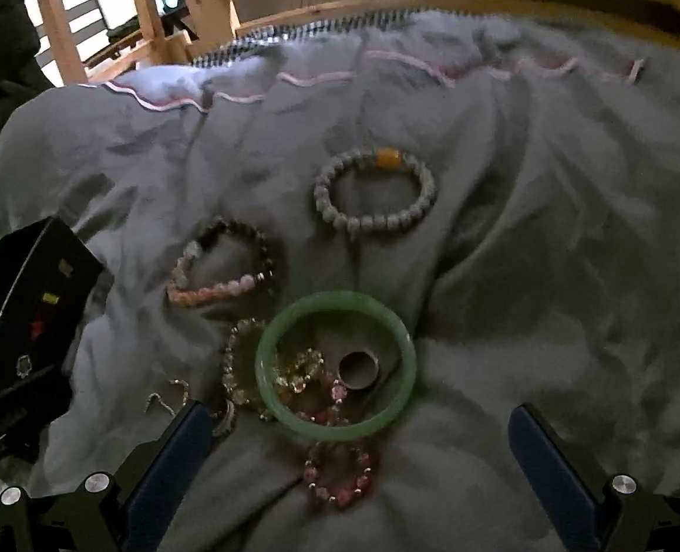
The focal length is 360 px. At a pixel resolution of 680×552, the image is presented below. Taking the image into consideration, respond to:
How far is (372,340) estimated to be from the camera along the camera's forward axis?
170 mm

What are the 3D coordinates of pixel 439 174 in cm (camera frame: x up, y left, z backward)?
(6.2, -5.9, -20.8)

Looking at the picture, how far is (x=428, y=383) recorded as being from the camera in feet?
0.491

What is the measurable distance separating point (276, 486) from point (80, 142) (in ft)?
1.217

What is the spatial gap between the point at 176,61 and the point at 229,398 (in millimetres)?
909

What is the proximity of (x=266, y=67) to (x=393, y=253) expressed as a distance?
342 millimetres

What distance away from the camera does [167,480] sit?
0.248ft

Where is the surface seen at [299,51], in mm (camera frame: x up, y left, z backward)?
(271, 52, -375)

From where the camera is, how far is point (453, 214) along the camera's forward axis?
0.182 metres

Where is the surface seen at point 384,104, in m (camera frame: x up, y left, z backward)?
(0.132, -0.032, -0.255)

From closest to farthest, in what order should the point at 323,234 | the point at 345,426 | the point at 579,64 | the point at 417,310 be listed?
the point at 345,426
the point at 417,310
the point at 323,234
the point at 579,64

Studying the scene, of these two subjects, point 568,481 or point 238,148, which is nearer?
point 568,481

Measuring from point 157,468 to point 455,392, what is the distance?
0.387 feet

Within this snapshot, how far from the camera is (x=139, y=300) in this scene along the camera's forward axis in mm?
201

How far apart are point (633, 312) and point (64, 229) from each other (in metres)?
0.366

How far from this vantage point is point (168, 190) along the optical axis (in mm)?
275

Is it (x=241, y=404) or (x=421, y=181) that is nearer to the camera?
(x=241, y=404)

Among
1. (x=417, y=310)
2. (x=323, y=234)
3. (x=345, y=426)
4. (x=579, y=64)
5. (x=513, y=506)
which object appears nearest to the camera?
(x=513, y=506)

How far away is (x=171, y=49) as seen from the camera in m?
0.709

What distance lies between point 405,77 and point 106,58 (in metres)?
2.120

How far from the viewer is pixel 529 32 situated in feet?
1.073

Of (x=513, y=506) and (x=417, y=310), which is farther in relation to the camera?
(x=417, y=310)

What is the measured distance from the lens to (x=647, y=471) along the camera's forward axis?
0.292 ft
